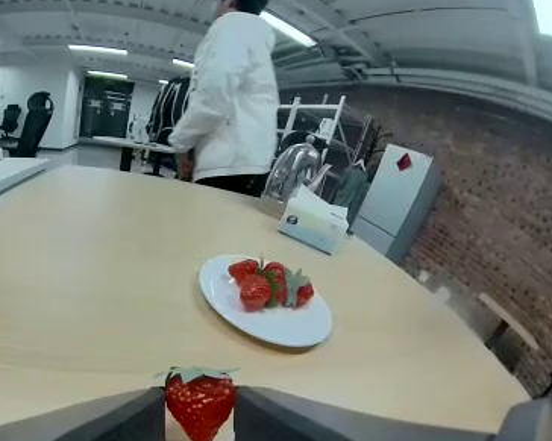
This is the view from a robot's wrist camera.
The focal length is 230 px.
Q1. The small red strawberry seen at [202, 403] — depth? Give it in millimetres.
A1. 74 mm

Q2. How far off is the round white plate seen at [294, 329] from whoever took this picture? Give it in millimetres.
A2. 204 mm

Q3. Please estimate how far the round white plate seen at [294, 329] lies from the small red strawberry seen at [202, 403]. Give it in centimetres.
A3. 14.0 cm

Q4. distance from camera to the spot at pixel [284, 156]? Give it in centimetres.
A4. 66.1 cm

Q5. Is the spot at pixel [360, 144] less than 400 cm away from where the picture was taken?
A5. yes

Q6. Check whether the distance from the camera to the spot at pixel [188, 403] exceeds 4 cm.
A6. yes

